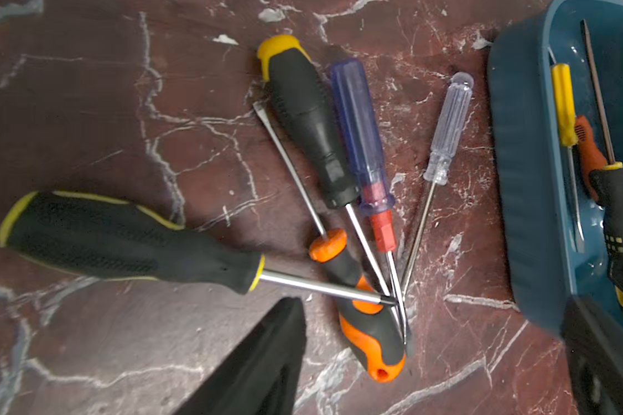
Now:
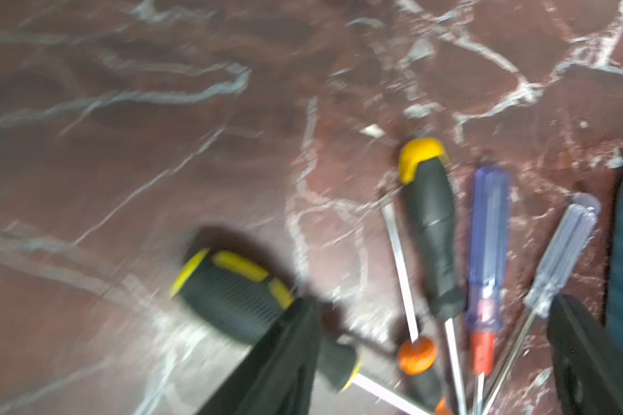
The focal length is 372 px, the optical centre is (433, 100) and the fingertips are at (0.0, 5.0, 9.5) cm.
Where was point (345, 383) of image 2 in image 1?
[252, 281]
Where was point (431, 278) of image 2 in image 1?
[322, 173]
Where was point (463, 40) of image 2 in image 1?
out of view
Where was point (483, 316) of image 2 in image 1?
[378, 198]
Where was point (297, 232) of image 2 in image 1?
[160, 158]
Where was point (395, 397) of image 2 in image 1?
[312, 283]
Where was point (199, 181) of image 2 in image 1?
[9, 120]
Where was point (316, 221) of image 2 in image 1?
[181, 143]
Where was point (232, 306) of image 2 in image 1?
[84, 238]
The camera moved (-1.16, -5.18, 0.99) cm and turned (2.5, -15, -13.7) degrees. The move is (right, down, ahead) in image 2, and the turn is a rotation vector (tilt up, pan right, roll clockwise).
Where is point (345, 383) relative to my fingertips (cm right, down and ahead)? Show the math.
In image 1: (252, 281)
Lens distortion: small
With the camera's turn undone = (252, 281) rotated by (-2.5, 15, 13.7) degrees = (323, 249)
Disparity in y = 249 - 383 = -134 px
Pixels from centre = 249 - 100 = 149 px
Depth = (focal length × move down - pixels from centre × move ahead) / disparity = (372 × (-5.18) - 149 × 0.99) / (-134) = (-1926.96 - 147.51) / (-134) = -2074.47 / (-134) = 15.5 cm
Right of the camera ≈ -3.7 cm
Down from the camera ≈ 11.1 cm
Offset = (right, down, depth) - fingertips = (-3.7, 11.1, 15.5) - (0.0, 5.0, 9.5) = (-3.7, 6.1, 6.0) cm
Between the fingers? no
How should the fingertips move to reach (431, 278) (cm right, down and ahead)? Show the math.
In image 1: (322, 173)
Lens distortion: small
With the camera's turn undone = (322, 173) rotated by (-2.5, 15, 13.7) degrees = (406, 170)
Disparity in y = 170 - 278 = -108 px
Pixels from centre = 170 - 100 = 70 px
Depth = (focal length × move down - pixels from centre × move ahead) / disparity = (372 × (-5.18) - 70 × 0.99) / (-108) = (-1926.96 - 69.3) / (-108) = -1996.26 / (-108) = 18.5 cm
Right of the camera ≈ -0.1 cm
Down from the camera ≈ 8.3 cm
Offset = (right, down, depth) - fingertips = (-0.1, 8.3, 18.5) - (0.0, 5.0, 9.5) = (-0.1, 3.3, 9.0) cm
Between the fingers? no
